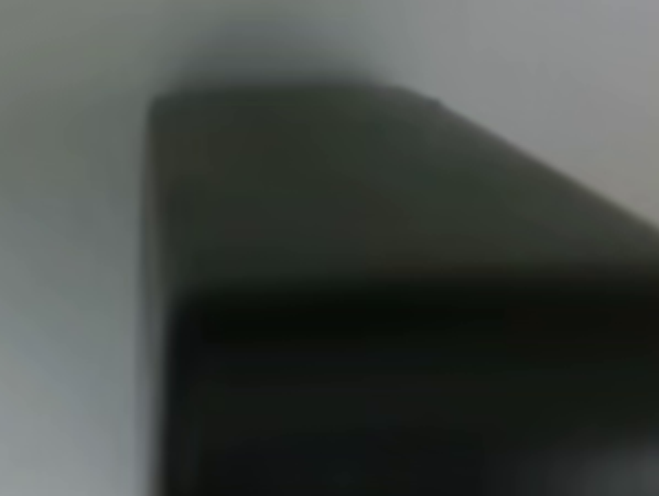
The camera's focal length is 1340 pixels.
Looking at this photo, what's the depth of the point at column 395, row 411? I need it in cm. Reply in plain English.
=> The range from the camera to the point at column 395, row 411 is 7.8 cm.
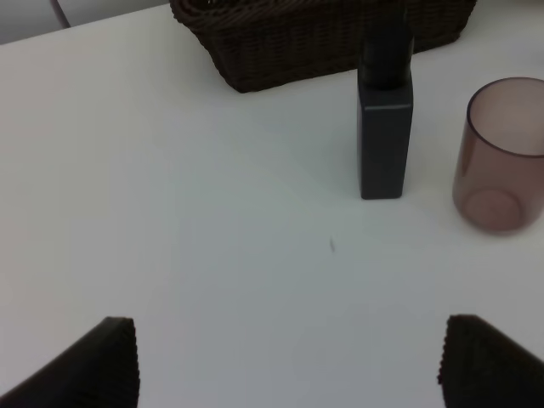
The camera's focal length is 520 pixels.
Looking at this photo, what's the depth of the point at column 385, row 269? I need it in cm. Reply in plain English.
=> The range from the camera to the point at column 385, row 269 is 38.9 cm.
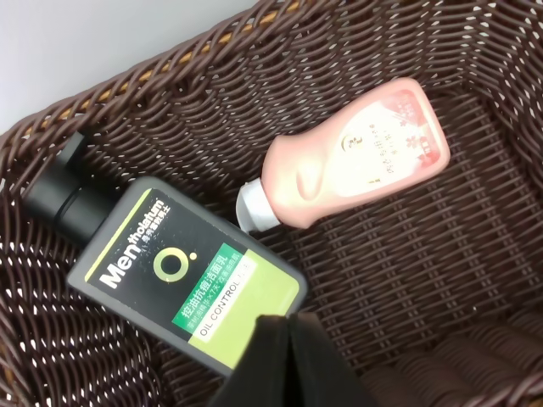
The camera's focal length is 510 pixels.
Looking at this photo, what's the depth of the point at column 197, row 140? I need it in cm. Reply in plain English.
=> The range from the camera to the point at column 197, row 140 is 27.3 cm.
